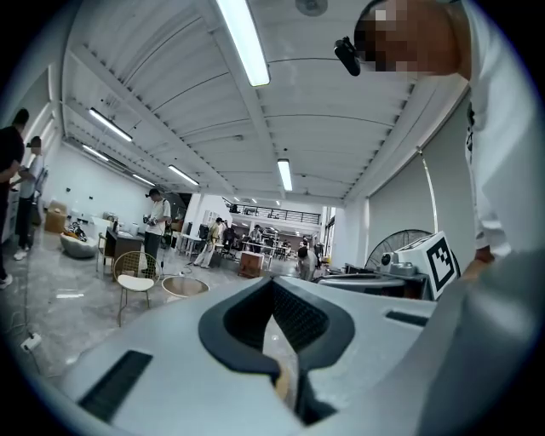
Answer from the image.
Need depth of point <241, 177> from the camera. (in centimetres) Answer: 375.7 centimetres.
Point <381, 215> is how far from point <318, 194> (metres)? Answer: 2.081 metres.
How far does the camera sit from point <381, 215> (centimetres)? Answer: 204.3 centimetres.
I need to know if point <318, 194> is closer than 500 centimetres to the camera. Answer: Yes.
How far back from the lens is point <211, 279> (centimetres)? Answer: 286.2 centimetres.
